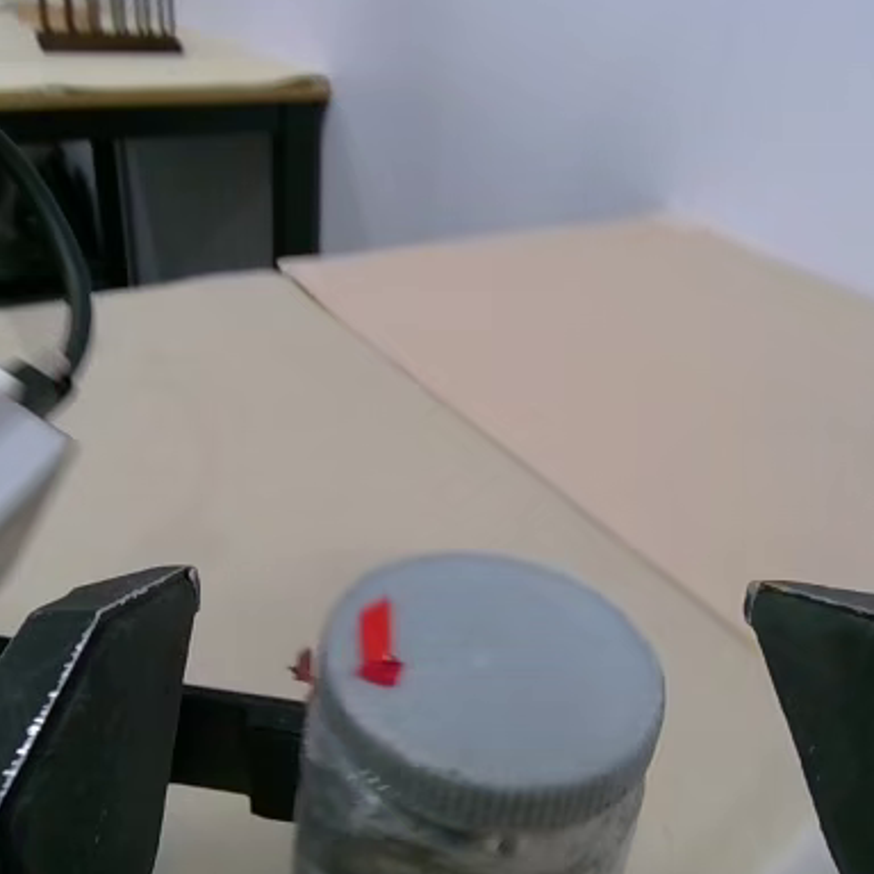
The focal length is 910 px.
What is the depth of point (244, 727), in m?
0.17
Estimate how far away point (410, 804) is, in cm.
12.6
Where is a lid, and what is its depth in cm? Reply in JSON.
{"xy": [490, 658], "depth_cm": 14.1}
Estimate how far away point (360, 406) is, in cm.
49.2
